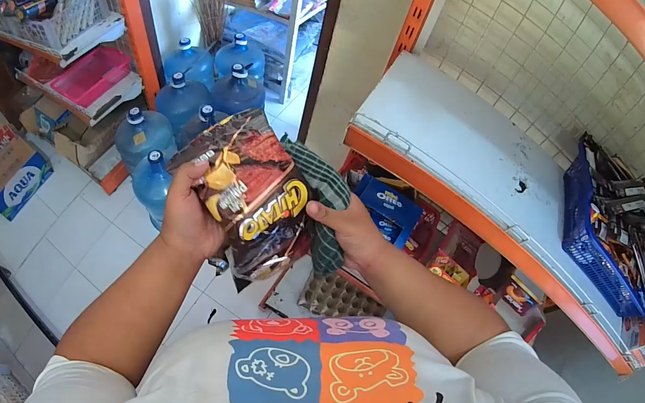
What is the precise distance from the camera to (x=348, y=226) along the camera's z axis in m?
0.384

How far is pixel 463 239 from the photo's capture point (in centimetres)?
99.8

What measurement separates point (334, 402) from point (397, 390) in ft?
0.163

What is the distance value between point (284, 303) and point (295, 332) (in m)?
1.071

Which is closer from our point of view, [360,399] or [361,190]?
[360,399]

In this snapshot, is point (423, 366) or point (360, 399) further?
point (423, 366)

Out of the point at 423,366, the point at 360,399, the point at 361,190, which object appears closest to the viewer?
the point at 360,399

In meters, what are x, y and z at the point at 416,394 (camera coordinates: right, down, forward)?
(0.078, 0.139, 0.209)

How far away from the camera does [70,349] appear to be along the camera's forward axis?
0.245 meters

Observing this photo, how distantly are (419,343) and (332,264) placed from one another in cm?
16.0

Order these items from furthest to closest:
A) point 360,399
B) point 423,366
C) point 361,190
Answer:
1. point 361,190
2. point 423,366
3. point 360,399

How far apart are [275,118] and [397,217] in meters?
1.470

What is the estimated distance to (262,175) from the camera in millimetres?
342

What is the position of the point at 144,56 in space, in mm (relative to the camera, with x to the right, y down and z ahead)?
(-748, -680, 1208)

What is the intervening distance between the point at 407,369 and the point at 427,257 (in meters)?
0.697

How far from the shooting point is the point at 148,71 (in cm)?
127.8

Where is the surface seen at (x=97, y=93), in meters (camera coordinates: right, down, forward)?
(-0.982, -0.532, 1.176)

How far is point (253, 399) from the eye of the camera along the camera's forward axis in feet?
0.653

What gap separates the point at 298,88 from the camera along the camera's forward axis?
2.054 meters

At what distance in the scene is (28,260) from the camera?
124.1 cm

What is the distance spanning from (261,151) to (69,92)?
4.460 ft

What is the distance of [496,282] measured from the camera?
2.637 feet
